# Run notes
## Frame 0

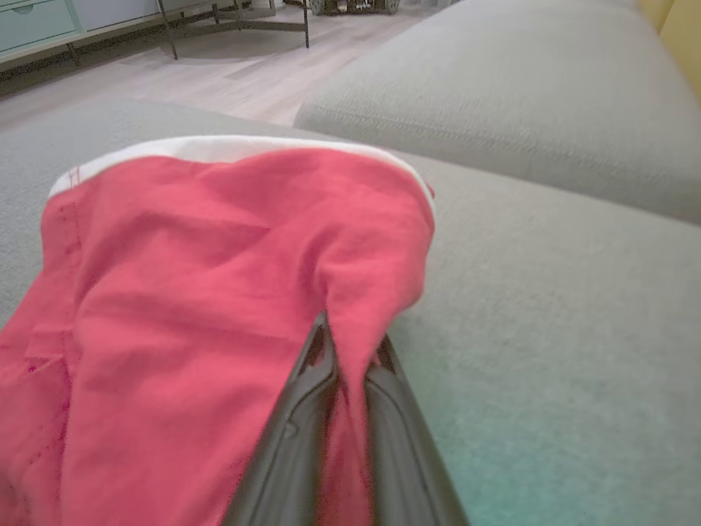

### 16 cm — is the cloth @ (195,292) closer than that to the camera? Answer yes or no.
Yes.

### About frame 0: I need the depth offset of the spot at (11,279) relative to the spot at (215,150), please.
About 5.9 cm.

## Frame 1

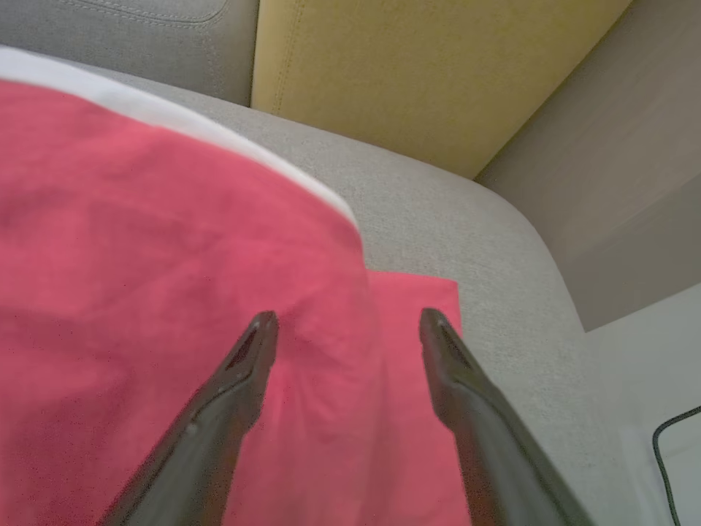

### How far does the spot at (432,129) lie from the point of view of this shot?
About 41.6 cm.

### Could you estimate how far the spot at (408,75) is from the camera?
About 36.1 cm.

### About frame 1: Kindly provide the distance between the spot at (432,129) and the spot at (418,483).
About 36.7 cm.

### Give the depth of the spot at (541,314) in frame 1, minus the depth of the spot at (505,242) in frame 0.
7.5 cm.

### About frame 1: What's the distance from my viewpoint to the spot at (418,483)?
About 14.8 cm.

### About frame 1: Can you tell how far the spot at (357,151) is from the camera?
About 32.1 cm.

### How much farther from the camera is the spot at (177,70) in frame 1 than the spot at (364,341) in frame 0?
30.7 cm.

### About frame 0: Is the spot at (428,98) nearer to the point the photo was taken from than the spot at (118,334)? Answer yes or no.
No.

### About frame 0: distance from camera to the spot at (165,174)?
About 12.9 cm.

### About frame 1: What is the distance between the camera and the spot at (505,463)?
About 6.1 cm.

